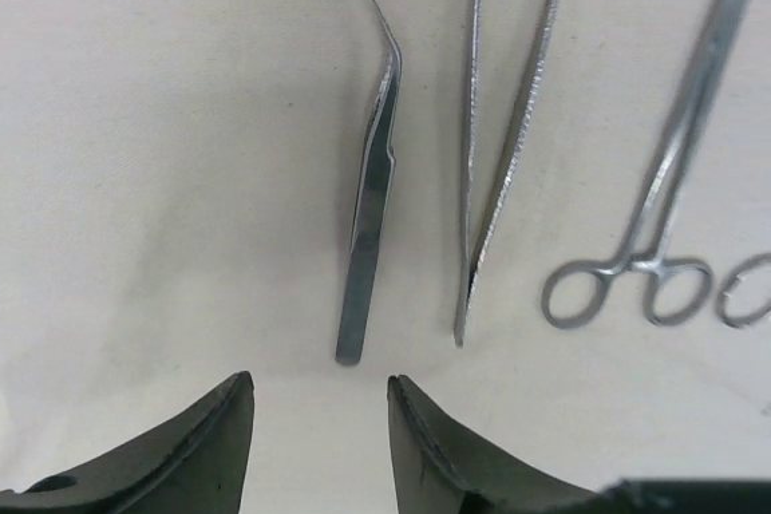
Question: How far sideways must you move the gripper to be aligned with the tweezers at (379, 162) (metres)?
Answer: Right 0.016 metres.

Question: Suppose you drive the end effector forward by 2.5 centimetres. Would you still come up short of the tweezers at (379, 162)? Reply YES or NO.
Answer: YES.

